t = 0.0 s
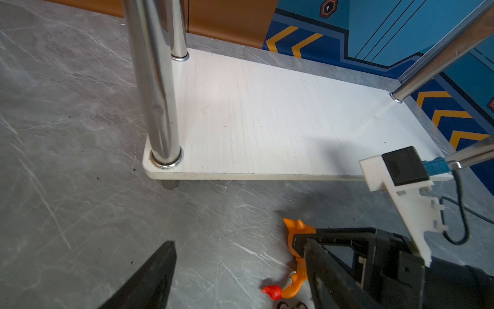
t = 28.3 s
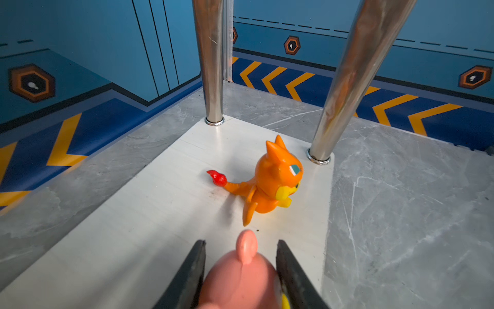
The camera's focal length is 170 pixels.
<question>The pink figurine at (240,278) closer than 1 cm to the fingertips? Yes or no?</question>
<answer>no</answer>
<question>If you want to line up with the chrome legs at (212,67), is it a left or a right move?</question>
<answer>left</answer>
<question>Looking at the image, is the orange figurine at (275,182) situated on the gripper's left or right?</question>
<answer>right</answer>
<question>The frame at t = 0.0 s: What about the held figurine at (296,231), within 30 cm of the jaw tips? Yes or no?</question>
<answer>yes</answer>
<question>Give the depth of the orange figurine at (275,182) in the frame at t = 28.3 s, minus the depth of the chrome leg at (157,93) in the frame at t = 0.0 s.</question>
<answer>2.3 cm</answer>
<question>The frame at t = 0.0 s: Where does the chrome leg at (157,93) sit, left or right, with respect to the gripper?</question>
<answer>left</answer>
